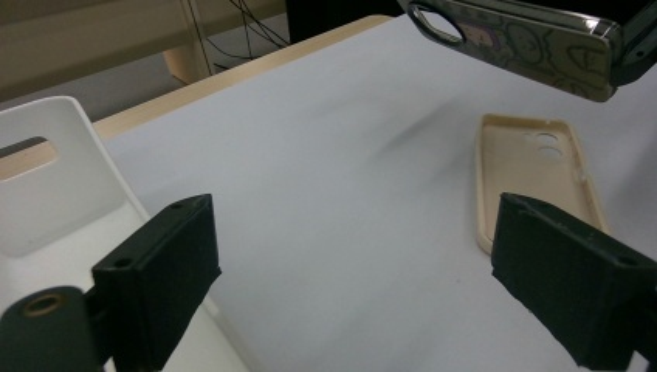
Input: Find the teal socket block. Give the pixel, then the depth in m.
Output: No teal socket block visible
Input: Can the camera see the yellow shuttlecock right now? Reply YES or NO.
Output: NO
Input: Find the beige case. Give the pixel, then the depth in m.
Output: (x=535, y=175), 0.281 m
